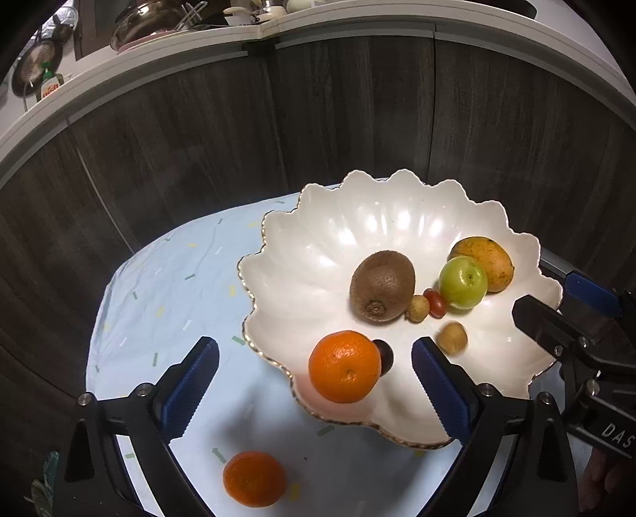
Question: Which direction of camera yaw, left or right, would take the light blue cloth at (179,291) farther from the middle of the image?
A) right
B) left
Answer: A

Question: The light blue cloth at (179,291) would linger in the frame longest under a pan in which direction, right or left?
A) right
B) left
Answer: B

